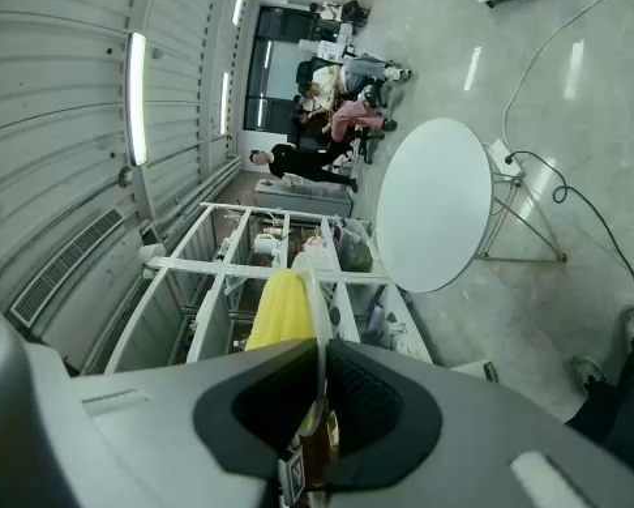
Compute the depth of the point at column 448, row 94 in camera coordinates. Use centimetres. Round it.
97cm
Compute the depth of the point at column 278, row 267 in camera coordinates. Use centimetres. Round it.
144cm
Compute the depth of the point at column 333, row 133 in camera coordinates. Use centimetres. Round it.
197cm
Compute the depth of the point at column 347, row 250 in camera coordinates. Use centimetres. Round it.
175cm
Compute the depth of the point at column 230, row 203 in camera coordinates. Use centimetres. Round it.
340cm
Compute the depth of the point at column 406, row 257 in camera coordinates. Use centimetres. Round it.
54cm
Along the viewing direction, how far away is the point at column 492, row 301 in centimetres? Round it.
76cm
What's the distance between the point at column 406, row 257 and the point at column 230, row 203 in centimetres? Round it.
354cm
